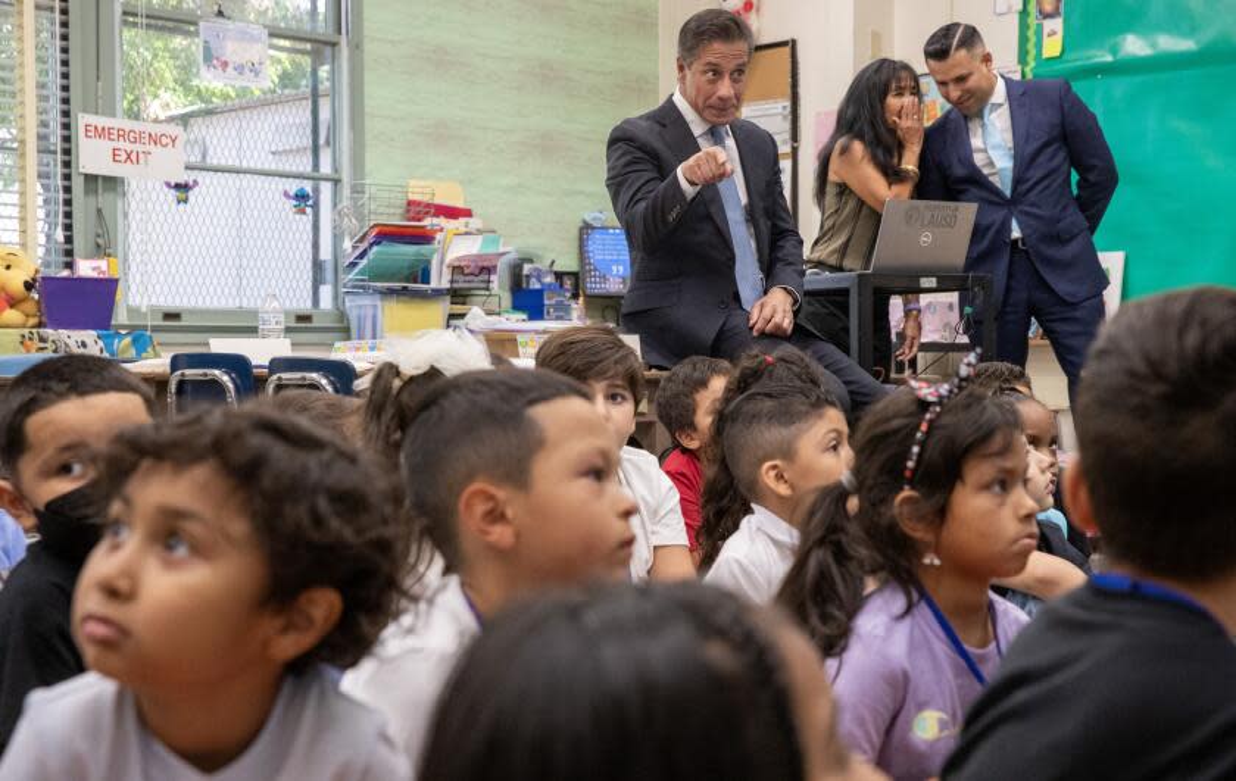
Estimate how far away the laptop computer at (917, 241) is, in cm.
391.4
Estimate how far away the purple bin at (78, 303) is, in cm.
477.3
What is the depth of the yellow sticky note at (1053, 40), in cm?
581.1
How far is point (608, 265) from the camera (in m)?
6.938
